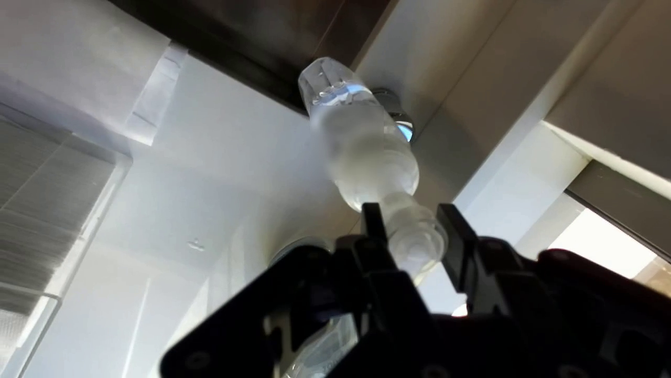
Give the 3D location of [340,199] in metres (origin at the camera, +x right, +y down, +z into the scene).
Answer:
(0.002, 0.010, 0.419)

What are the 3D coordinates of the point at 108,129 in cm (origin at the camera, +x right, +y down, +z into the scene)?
(-19.3, -5.0, 32.3)

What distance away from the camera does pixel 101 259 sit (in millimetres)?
381

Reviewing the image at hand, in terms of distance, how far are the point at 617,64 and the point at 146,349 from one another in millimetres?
539

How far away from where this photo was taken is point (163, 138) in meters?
0.339

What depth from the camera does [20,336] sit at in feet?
0.661

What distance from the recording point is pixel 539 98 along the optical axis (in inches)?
11.73

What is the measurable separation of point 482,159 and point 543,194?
0.083 meters

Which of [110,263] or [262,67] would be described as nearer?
[110,263]

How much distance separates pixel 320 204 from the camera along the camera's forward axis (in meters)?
0.415

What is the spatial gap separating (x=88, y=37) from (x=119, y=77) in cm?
3.1

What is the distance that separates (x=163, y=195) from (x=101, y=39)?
0.477 feet

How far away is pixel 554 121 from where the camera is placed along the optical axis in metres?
0.300

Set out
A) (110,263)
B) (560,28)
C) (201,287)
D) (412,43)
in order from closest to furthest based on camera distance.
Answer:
(560,28) < (412,43) < (110,263) < (201,287)

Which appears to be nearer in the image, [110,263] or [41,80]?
[41,80]

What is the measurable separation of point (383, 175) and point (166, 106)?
219 mm

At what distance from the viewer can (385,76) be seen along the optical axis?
1.197 feet

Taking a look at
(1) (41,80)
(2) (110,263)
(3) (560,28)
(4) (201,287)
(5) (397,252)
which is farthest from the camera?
(4) (201,287)

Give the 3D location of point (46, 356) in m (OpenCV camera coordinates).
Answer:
(-0.324, 0.184, 0.428)

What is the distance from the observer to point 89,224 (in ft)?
0.857

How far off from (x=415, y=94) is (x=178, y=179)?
243mm

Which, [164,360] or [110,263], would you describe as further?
[110,263]

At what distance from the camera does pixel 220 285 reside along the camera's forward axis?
1.421ft
